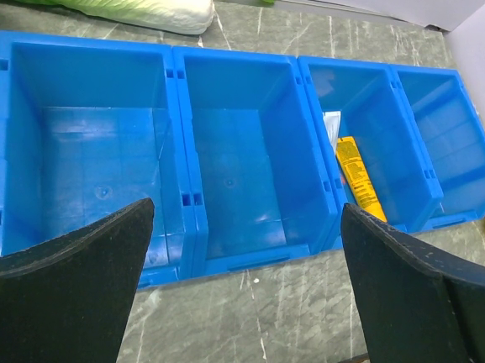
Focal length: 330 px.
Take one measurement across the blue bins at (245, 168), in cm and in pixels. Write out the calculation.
Real size ≈ 24.6 cm
Endpoints: (237, 270), (255, 54)
Size in pixels = √((255 − 237)² + (270 − 54)²) = 217 px
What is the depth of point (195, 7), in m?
0.450
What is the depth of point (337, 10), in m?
0.667
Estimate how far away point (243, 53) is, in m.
0.382
